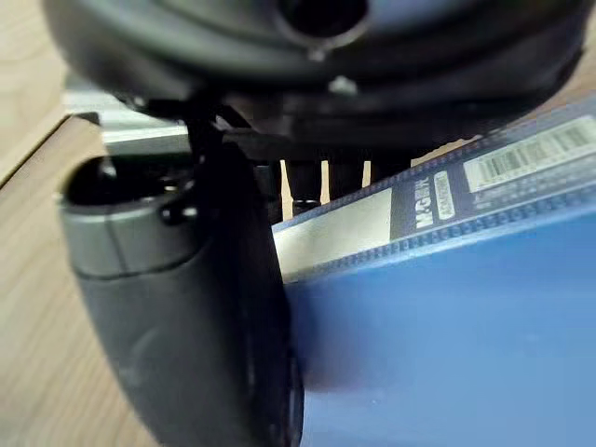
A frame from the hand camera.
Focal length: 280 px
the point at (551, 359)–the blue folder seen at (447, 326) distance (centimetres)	2
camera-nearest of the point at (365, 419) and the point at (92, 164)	point at (92, 164)
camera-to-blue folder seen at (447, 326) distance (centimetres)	7
